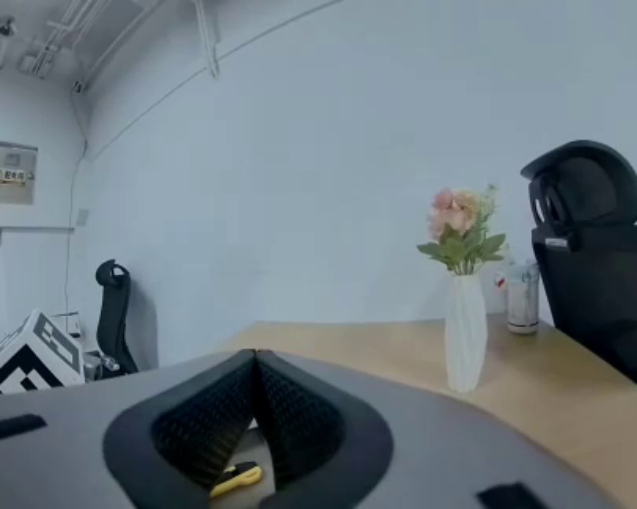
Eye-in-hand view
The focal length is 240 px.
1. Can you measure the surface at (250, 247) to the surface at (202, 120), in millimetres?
752 millimetres
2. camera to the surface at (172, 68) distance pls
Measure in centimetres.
107.6 centimetres
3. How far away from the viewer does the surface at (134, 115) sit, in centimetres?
120.5 centimetres
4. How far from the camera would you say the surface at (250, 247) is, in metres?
0.994 metres
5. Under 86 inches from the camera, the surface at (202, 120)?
yes
